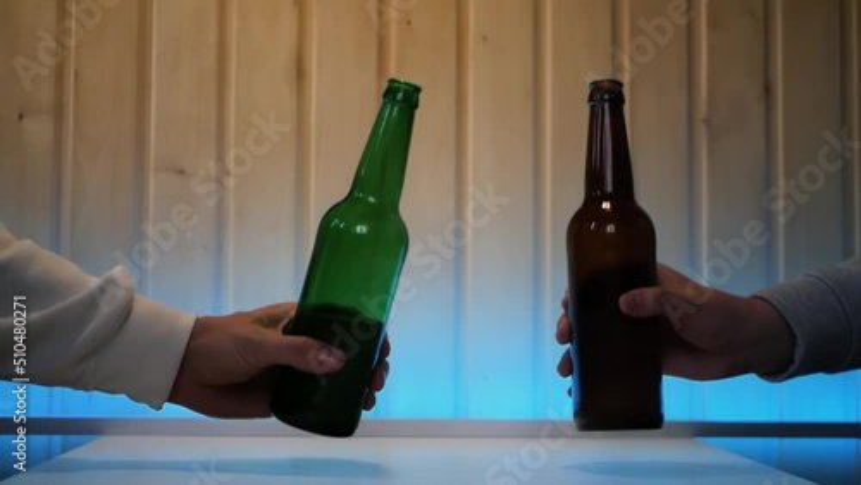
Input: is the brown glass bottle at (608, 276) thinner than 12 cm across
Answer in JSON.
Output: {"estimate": true}
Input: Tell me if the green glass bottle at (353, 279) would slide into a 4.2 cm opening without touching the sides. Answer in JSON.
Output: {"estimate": false}
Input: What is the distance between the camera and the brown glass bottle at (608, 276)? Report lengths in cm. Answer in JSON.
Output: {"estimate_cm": 92.3}
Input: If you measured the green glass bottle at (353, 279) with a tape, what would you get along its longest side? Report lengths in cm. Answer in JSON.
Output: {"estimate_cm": 25.6}
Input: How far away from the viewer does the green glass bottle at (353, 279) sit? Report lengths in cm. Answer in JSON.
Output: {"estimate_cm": 96.2}
